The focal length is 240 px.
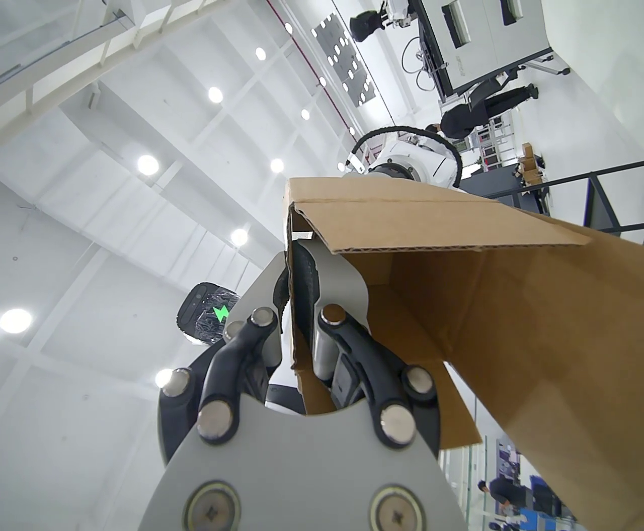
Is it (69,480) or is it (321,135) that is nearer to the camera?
(69,480)

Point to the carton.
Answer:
(502,326)

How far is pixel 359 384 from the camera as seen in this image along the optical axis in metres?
0.072

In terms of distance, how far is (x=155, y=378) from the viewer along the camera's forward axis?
9.697 feet

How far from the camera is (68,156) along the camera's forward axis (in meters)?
2.690

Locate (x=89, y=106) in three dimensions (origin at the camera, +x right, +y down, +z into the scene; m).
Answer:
(-3.199, -2.180, 3.228)

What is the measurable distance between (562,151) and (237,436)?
12.754 feet

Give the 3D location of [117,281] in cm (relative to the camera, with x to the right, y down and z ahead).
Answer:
(-239.0, 29.5, 291.1)

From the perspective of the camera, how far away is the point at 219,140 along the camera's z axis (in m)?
4.069

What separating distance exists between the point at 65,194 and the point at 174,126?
1.793 meters

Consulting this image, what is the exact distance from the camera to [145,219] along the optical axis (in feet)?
10.062

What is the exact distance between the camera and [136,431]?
2.735 m

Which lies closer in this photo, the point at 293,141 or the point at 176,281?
the point at 176,281

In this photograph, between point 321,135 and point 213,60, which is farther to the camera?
point 321,135

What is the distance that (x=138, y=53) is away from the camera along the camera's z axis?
3.424 metres

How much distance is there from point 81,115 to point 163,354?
3.500 metres

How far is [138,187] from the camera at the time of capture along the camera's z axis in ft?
10.129

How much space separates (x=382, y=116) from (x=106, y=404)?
7.869 meters
